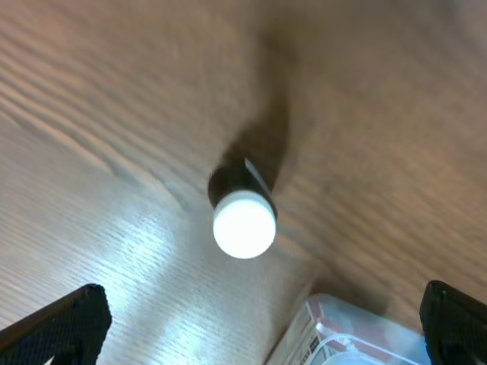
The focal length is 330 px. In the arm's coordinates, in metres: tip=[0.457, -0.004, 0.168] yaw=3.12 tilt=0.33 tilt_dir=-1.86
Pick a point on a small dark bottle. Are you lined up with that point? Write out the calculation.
Small dark bottle: pixel (251, 214)
Spot straight below the gripper: (243, 238)
Gap right in the image ≈ 0.003 m
Gap up in the image ≈ 0.011 m
Image right, in the arm's axes = (cos(yaw), sin(yaw)) = (cos(3.12), sin(3.12)) = (-1.000, 0.022)
Image up, in the arm's axes = (-sin(yaw), cos(yaw)) = (-0.022, -1.000)
Move = gap right * image right + gap up * image up = 0.003 * (-1.000, 0.022) + 0.011 * (-0.022, -1.000) = (-0.003, -0.011) m
Goal = tip + move = (0.457, -0.004) + (-0.003, -0.011) = (0.454, -0.015) m
Distance to move = sqrt((-0.003)^2 + (-0.011)^2) = 0.011 m
Lined up (within 0.02 m)? 0.011 < 0.02, so yes
